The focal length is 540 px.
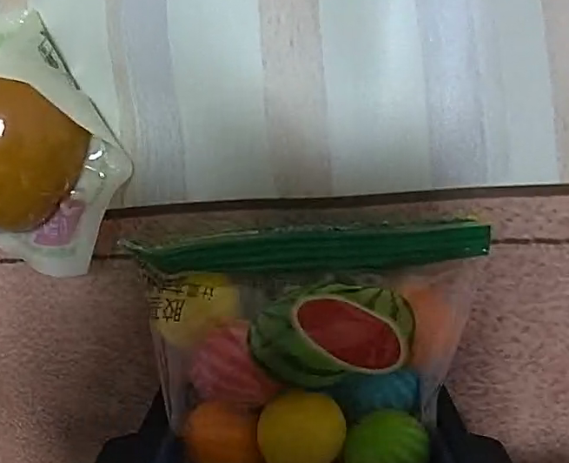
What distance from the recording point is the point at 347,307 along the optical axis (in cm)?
8.8

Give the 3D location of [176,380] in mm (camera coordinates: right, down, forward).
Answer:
(-19, 26, 92)

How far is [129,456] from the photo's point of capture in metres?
0.09

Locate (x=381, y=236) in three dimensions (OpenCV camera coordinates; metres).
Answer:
(0.016, 0.001, 0.088)

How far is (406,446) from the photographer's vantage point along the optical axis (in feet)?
0.28

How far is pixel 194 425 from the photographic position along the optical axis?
3.58 inches

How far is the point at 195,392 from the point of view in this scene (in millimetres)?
91

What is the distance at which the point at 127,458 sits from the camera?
0.08m

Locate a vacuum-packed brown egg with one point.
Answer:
[15,154]

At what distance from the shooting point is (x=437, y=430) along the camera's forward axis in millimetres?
90

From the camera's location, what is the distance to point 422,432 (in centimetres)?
8.9
